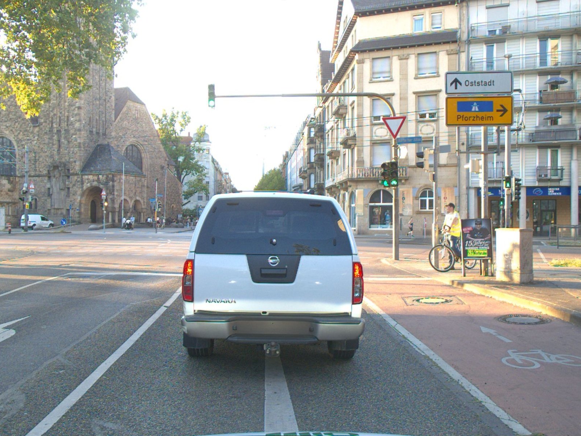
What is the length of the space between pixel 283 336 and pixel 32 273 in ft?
41.7

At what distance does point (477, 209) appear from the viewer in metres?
48.5

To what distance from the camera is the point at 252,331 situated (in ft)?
17.9

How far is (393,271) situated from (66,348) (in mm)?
10570

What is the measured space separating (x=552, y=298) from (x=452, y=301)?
162 centimetres

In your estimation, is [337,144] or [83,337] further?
[337,144]

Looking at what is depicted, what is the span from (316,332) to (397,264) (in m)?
12.8

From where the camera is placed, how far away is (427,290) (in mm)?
11829

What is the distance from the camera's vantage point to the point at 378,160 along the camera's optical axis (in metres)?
51.2

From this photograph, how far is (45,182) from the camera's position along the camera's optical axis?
77.7 m

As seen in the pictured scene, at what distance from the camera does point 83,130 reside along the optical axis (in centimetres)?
7632

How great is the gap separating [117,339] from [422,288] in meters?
6.85

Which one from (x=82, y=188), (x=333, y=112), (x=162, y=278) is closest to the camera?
(x=162, y=278)

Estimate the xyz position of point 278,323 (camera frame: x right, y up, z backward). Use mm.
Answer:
(-114, -939, -5506)

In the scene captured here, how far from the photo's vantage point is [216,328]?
17.6 feet

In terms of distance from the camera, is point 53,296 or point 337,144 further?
point 337,144

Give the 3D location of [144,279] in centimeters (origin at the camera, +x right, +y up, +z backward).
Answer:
(-332, -135, -1330)

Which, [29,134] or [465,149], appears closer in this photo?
[465,149]

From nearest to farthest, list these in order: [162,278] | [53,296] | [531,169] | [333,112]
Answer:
1. [53,296]
2. [162,278]
3. [531,169]
4. [333,112]

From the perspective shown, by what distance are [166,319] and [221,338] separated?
3409 millimetres

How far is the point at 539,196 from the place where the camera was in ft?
165

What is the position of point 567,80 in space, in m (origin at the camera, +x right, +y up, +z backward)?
(21.68, 10.28, -46.28)

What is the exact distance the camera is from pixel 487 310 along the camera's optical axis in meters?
9.26
